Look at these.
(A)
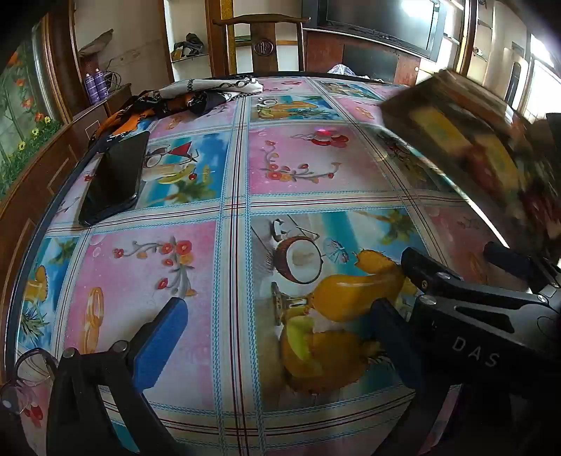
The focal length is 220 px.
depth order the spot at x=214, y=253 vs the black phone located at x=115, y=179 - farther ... The black phone located at x=115, y=179.
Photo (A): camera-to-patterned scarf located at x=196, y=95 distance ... 0.283 meters.
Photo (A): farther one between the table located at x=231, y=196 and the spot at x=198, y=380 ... The table located at x=231, y=196.
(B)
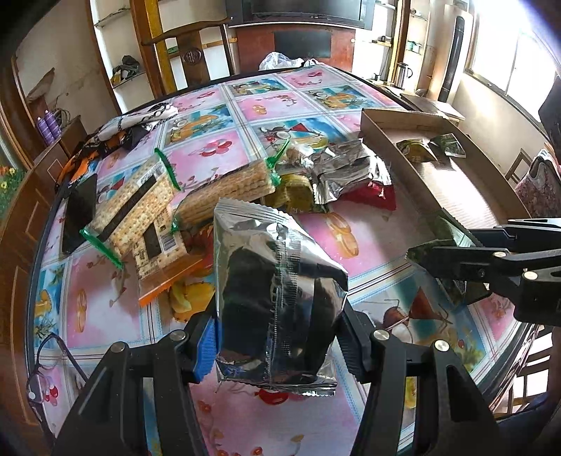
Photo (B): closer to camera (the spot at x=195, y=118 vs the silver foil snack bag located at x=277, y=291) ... The silver foil snack bag located at x=277, y=291.
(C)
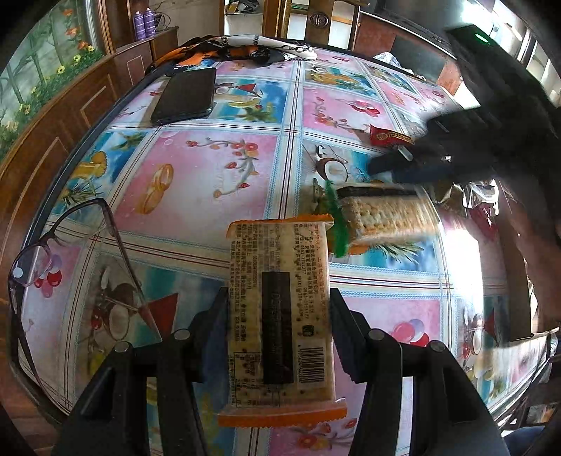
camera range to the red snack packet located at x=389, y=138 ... 0.202 meters.
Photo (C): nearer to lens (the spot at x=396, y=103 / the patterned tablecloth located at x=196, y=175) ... The patterned tablecloth located at x=196, y=175.
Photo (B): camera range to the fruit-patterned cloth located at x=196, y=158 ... 0.274 meters.
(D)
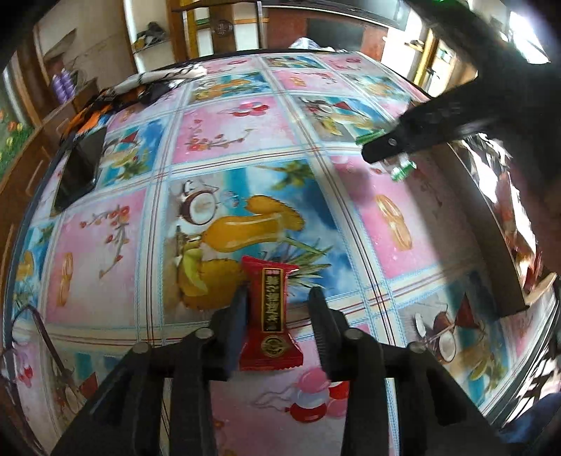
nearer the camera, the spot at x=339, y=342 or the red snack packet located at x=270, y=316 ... The spot at x=339, y=342.
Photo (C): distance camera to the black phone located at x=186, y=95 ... 0.219 meters.
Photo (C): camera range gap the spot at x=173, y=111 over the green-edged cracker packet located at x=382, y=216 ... 0.058 meters.
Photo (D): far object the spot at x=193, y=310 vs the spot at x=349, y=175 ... The spot at x=349, y=175.
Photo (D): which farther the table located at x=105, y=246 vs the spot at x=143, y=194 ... The spot at x=143, y=194.
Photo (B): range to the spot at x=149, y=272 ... 0.160 meters.
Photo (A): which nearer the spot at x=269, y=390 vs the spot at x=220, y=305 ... The spot at x=269, y=390.
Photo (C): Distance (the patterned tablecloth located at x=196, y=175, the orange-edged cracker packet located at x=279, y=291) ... 0.120 meters.
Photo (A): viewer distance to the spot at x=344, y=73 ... 1.159 meters.
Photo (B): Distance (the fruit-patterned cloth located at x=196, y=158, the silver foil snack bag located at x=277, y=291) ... 0.254 meters.
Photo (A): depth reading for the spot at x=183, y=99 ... 0.290 meters.
